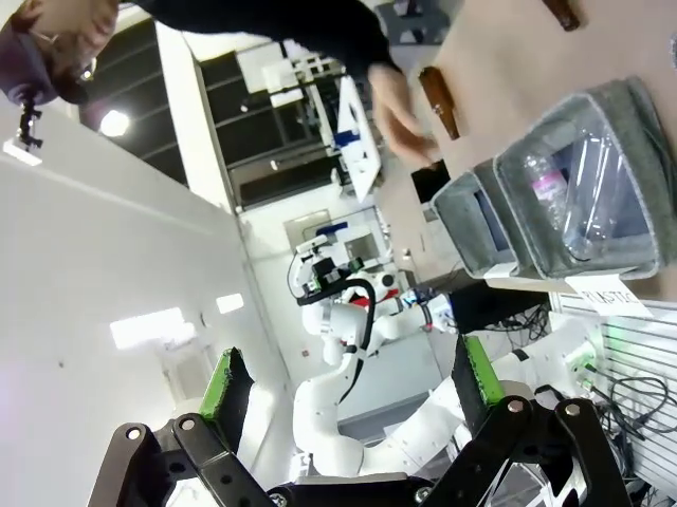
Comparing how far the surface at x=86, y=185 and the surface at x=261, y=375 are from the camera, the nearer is the surface at x=86, y=185.
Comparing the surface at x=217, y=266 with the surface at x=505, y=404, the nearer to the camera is the surface at x=505, y=404.
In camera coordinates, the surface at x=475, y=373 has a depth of 0.11 meters.
